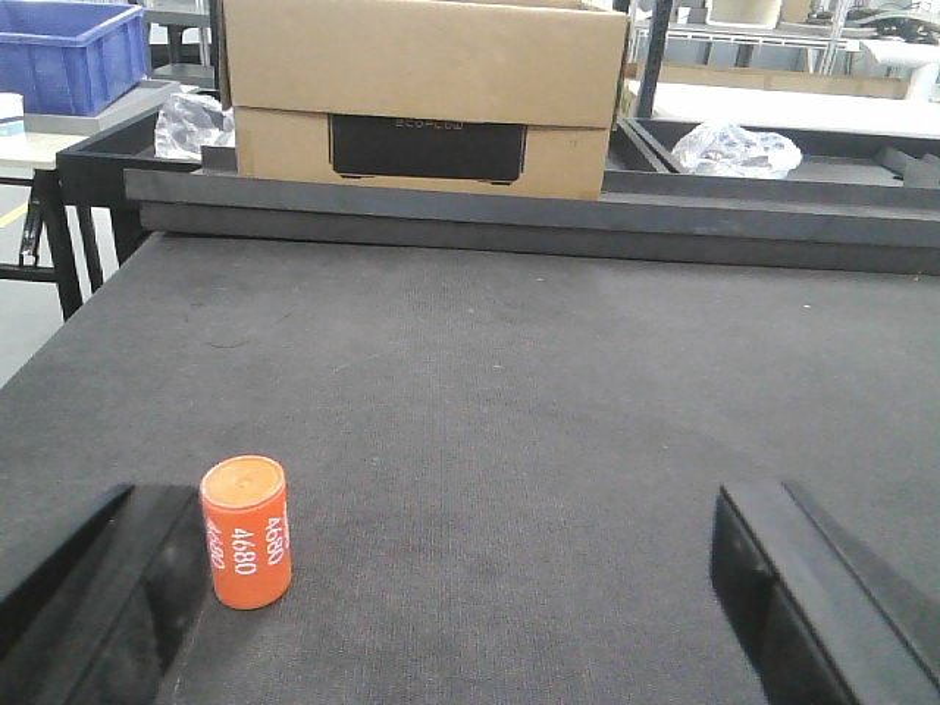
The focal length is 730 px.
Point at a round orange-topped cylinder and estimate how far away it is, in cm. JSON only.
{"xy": [243, 491], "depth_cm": 40.4}
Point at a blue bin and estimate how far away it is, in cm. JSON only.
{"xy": [74, 58], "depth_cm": 127.1}
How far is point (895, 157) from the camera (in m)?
1.646
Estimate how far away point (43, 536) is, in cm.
9.3
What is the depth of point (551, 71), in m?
0.851
